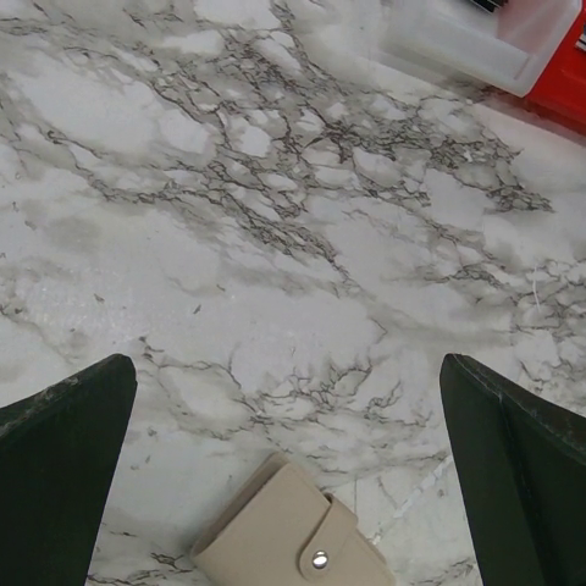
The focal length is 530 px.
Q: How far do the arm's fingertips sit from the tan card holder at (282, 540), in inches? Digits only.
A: 7.4
